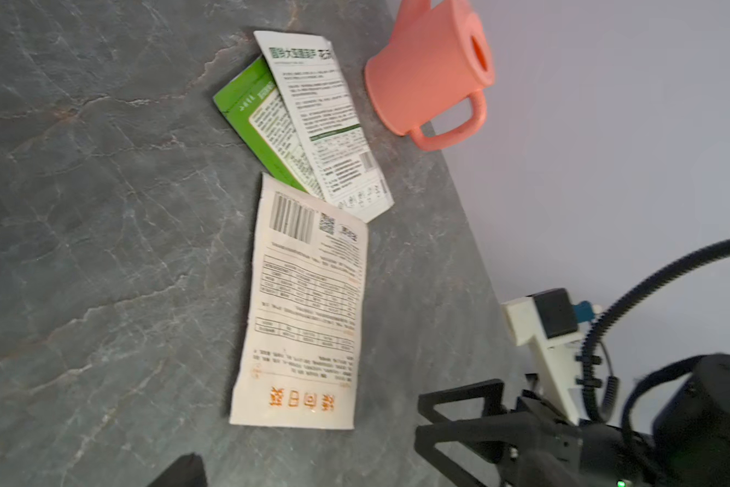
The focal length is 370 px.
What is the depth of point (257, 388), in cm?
23.9
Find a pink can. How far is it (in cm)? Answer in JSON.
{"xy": [430, 68], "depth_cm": 39.0}
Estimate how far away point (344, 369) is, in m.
0.302
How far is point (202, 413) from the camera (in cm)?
21.4
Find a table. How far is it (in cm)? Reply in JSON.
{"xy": [25, 227], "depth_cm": 17.4}
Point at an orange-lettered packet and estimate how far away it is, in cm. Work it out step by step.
Position in the image: (302, 308)
Edge pixels: (291, 427), (319, 200)
Size in pixels = √((319 − 291)² + (427 − 200)²) = 229 px
Actual size ≈ 17.0 cm
Depth = focal length × actual size / size in pixels = 370 × 17.0 / 229 = 27.5 cm
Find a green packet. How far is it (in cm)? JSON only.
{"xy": [240, 105], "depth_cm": 27.9}
